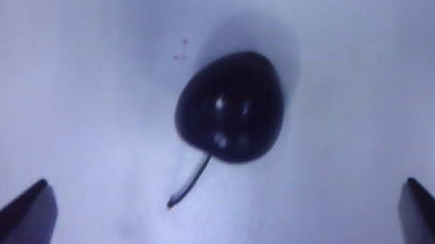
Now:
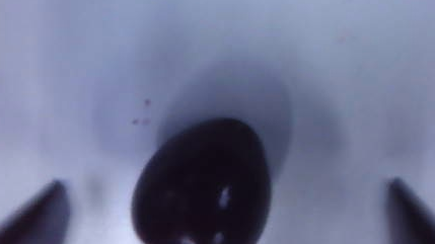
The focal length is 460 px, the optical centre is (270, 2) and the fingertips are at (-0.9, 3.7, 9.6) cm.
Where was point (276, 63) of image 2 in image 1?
[286, 20]
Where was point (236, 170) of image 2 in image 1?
[255, 89]
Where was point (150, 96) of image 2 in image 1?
[187, 37]
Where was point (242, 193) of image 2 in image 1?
[261, 107]
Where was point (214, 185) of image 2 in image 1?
[239, 99]
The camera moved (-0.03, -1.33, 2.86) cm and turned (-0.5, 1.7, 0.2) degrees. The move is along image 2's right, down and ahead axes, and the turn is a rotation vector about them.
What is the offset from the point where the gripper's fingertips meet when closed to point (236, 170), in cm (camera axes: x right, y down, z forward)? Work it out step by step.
In image 1: (255, 89)
Lens distortion: small
With the camera's turn undone = (255, 89) rotated by (0.5, -1.7, -0.2) degrees = (242, 85)
Parallax in y = 85 - 170 = -85 px
Pixels from centre = 85 - 2 = 83 px
Depth = (focal length × move down - pixels from centre × move ahead) / parallax = (460 × (-1.33) - 83 × 2.86) / (-85) = (-611.8 - 237.38) / (-85) = -849.18 / (-85) = 10.0 cm
Right of the camera = (x - centre x) × depth / focal length = (236 - 270) × 10.0 / 460 = -0.7 cm
Down from the camera = (y - centre y) × depth / focal length = (170 - 2) × 10.0 / 460 = 3.7 cm
Offset = (right, down, depth) - fingertips = (-0.7, 3.7, 10.0) - (-0.9, 3.7, 9.6) = (0.2, 0.0, 0.4) cm
If I closed now, would that point be between the fingertips? yes
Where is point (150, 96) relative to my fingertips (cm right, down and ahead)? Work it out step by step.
In image 1: (187, 37)
Lens distortion: small
With the camera's turn undone = (187, 37) rotated by (0.5, -1.7, -0.2) degrees = (173, 33)
Parallax in y = 33 - 96 = -63 px
Pixels from centre = 33 - 2 = 31 px
Depth = (focal length × move down - pixels from centre × move ahead) / parallax = (460 × (-1.33) - 31 × 2.86) / (-63) = (-611.8 - 88.66) / (-63) = -700.46 / (-63) = 11.1 cm
Right of the camera = (x - centre x) × depth / focal length = (150 - 270) × 11.1 / 460 = -2.9 cm
Down from the camera = (y - centre y) × depth / focal length = (96 - 2) × 11.1 / 460 = 2.3 cm
Offset = (right, down, depth) - fingertips = (-2.9, 2.3, 11.1) - (-0.9, 3.7, 9.6) = (-2.0, -1.4, 1.5) cm
If I closed now, would that point be between the fingertips? no
